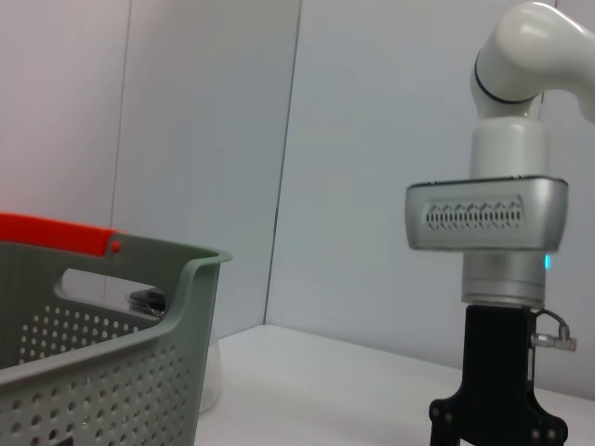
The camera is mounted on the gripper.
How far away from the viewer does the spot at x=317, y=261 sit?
Depth: 96.3cm.
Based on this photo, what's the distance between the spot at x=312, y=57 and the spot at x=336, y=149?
Looks like 16.2cm.
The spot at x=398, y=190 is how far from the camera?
Roughly 91.2cm from the viewpoint.
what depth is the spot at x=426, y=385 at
Somewhere near 77.0cm.
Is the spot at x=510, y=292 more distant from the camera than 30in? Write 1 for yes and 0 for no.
0
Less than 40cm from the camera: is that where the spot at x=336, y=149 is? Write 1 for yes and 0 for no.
0
